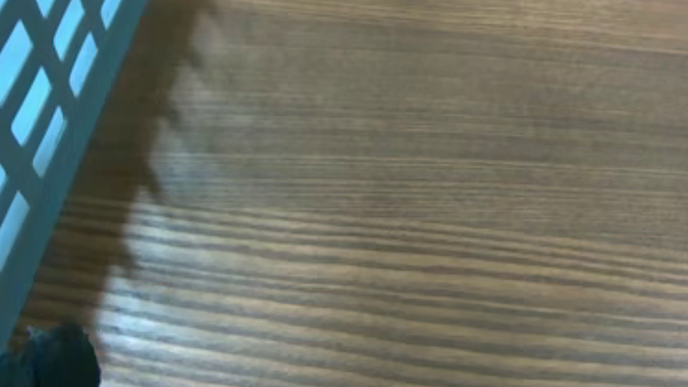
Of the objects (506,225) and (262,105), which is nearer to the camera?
(506,225)

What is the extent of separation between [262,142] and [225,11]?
0.290ft

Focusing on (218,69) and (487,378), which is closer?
(487,378)

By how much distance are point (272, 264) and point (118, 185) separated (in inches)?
3.12

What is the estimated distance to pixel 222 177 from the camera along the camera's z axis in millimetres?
281

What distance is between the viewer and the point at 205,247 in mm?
266

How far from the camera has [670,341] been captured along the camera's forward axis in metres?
0.246

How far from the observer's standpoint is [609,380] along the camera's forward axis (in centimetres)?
23.9

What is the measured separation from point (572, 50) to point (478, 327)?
0.552 feet

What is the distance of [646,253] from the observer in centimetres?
26.4

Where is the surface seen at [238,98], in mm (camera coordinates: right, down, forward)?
(-51, -48, 302)

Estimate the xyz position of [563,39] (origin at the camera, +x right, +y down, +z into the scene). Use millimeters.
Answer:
(125, -87, 323)

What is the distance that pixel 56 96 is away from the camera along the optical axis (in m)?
0.224

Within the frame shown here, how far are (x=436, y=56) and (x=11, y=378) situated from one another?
269mm

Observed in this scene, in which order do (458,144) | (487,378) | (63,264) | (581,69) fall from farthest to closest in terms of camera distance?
(581,69)
(458,144)
(63,264)
(487,378)

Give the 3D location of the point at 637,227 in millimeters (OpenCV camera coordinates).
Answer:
(138, 16, 270)

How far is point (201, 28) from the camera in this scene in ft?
1.058

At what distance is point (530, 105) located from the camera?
0.989 feet

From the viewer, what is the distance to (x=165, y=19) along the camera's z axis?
324 mm

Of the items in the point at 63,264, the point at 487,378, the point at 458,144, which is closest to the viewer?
the point at 487,378

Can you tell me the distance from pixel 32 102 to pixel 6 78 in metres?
0.021

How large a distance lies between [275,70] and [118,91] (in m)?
0.076

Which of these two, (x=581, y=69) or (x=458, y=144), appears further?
(x=581, y=69)
